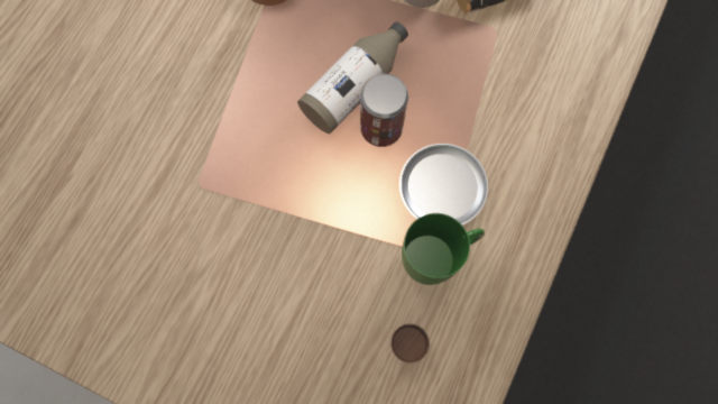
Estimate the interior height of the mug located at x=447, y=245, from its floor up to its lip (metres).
0.106
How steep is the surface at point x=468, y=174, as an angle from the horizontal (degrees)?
1
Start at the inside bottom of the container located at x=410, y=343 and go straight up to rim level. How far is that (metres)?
0.018
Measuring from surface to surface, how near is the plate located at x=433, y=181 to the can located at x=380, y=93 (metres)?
0.033
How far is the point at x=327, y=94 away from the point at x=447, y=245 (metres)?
0.280
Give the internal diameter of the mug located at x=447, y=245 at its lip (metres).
0.083
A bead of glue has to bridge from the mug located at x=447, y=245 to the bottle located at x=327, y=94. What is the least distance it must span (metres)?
0.194
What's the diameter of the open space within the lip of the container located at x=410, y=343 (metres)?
0.050
